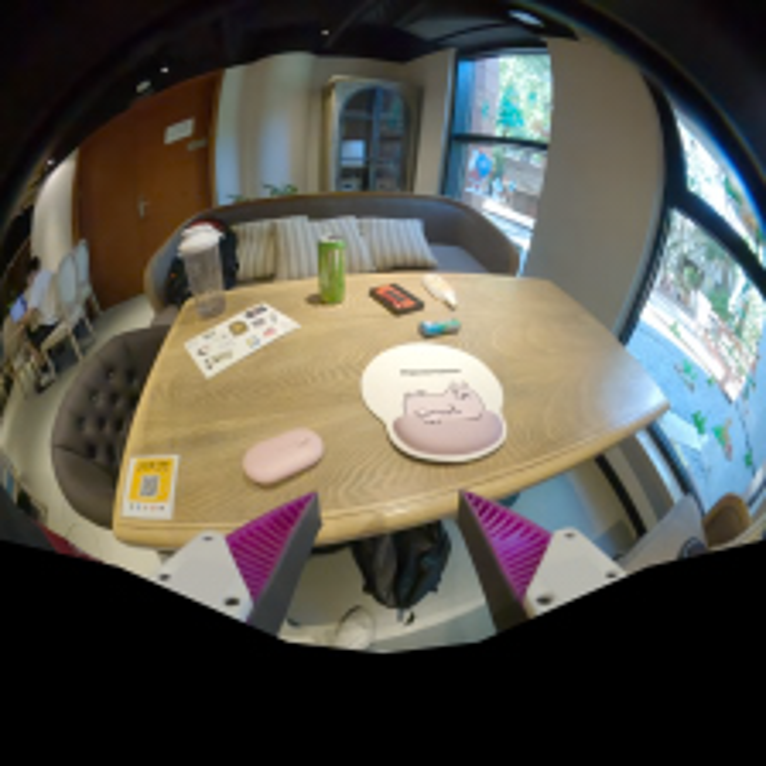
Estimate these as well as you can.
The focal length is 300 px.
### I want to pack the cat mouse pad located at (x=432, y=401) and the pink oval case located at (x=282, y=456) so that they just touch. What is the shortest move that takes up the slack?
8.6 cm

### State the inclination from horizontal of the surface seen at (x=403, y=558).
48 degrees

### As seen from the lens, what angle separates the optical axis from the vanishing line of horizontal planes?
44 degrees

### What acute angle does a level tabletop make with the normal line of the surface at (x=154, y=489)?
89 degrees

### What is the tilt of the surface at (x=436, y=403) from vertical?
86 degrees

